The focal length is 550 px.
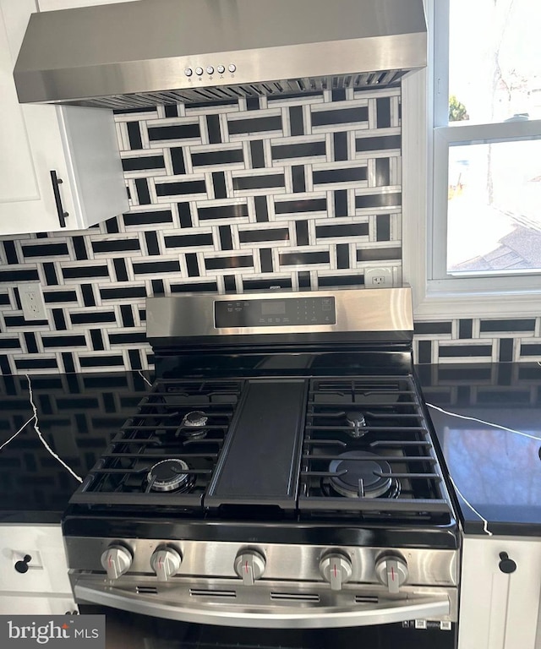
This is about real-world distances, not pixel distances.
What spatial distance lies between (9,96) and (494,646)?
1.55 m

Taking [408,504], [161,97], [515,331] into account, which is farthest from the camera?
[515,331]

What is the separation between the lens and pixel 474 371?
1.61m

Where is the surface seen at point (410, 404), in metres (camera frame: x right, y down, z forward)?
(0.34, 0.20, 1.35)

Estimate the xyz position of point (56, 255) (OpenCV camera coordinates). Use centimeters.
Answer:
(-68, -22, 173)

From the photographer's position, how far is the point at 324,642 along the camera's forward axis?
1.04 meters

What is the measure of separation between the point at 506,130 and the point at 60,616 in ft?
5.44

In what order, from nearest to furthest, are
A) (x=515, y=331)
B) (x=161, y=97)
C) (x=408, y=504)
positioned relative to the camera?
(x=408, y=504) → (x=161, y=97) → (x=515, y=331)

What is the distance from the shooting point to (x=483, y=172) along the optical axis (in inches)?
63.1

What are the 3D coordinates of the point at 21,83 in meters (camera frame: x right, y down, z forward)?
(-0.52, -0.50, 1.14)

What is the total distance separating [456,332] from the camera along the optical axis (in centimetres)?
164

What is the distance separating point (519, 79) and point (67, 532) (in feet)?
5.24

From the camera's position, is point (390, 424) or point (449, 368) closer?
point (390, 424)

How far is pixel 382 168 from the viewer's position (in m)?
1.53

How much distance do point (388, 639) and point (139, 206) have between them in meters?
1.29

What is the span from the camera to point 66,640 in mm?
1179

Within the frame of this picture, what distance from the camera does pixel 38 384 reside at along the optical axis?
5.87 feet

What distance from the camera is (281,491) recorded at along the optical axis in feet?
3.49

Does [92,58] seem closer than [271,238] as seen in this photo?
Yes

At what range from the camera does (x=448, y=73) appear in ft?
5.01

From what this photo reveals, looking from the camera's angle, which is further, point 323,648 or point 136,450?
point 136,450

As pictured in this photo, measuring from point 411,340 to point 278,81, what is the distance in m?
0.81

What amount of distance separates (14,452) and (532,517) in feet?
3.83
